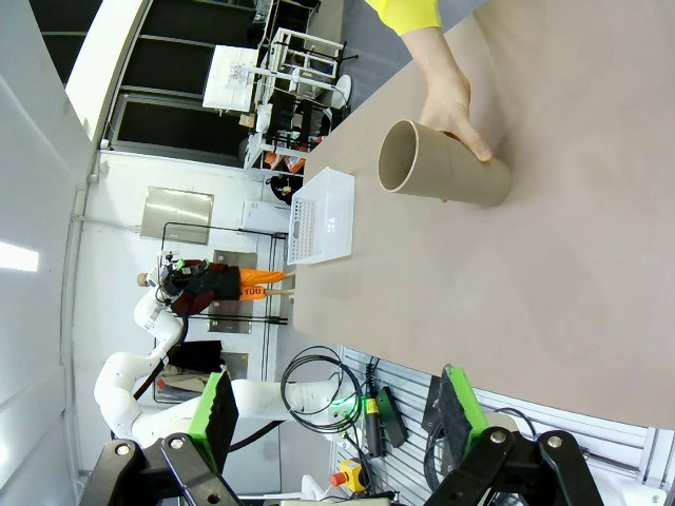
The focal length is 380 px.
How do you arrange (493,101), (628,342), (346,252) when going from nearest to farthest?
1. (628,342)
2. (493,101)
3. (346,252)

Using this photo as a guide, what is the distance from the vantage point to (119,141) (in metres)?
3.881

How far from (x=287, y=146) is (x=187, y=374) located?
2.545 metres

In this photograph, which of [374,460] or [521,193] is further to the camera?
[374,460]

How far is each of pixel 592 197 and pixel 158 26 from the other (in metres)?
5.456

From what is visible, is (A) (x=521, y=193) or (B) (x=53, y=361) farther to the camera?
(B) (x=53, y=361)

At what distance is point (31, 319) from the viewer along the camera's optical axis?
255.1cm

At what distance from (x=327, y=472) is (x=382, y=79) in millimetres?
3170

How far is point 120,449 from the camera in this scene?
92 millimetres

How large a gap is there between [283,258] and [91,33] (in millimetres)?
3736

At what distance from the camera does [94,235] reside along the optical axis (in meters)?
3.738

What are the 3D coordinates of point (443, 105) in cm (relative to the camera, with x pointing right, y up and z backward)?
(12.9, 20.0, -43.4)

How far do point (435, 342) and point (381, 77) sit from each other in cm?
256.8

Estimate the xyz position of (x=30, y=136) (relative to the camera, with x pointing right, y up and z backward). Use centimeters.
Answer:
(-234.5, 100.0, -211.4)

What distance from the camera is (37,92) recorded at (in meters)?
2.011

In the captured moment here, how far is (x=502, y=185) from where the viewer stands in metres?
0.453

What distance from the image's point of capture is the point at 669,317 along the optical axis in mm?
253

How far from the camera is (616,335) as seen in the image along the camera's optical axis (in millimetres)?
305

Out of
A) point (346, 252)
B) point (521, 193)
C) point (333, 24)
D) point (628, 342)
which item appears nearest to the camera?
point (628, 342)

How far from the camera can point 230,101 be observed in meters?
2.991

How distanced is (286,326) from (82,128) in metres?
3.087

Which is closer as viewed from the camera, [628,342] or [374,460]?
[628,342]

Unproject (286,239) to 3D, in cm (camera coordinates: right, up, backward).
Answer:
(-62.1, 33.5, -453.6)
